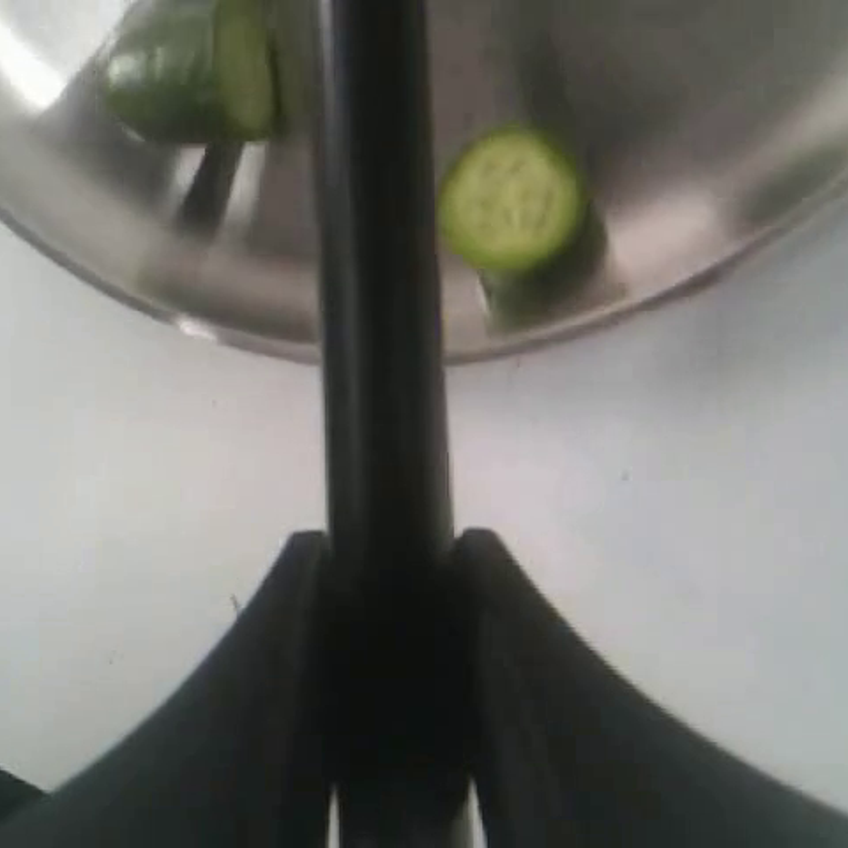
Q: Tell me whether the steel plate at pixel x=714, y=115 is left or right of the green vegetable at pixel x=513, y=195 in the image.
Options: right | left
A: right
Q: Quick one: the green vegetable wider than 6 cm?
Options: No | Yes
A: No
